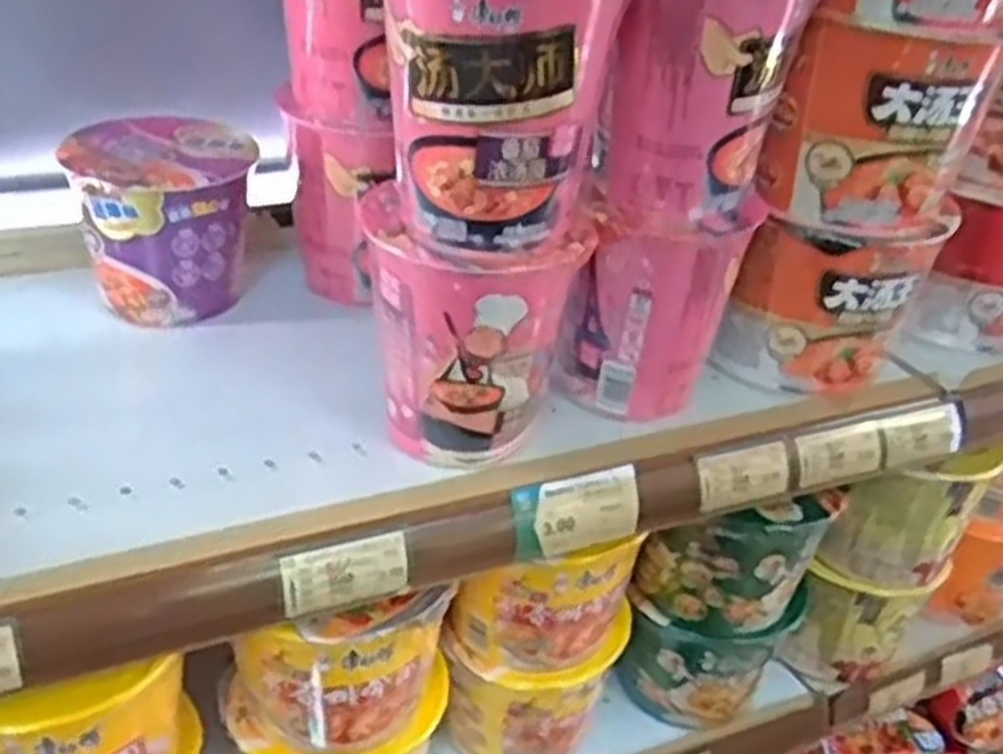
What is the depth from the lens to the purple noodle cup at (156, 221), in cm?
62.6
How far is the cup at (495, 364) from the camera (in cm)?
53.4
